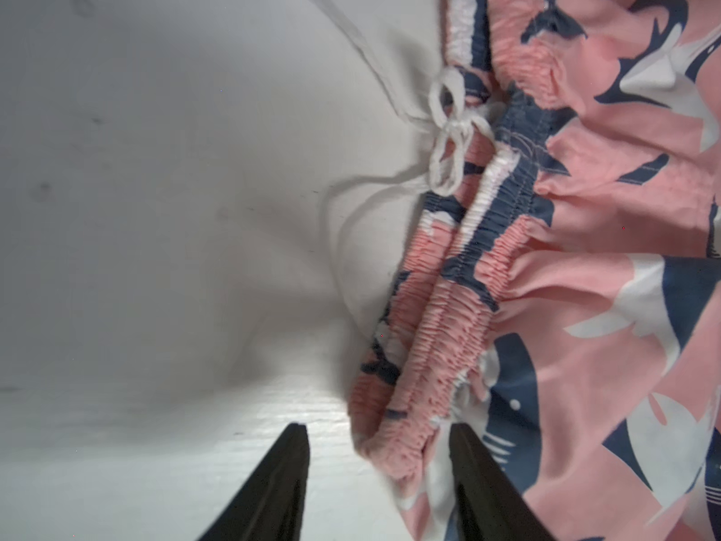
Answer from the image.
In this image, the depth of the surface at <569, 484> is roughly 13.7 cm.
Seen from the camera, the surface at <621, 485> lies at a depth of 14.3 cm.
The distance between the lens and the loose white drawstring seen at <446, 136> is 11.8 cm.
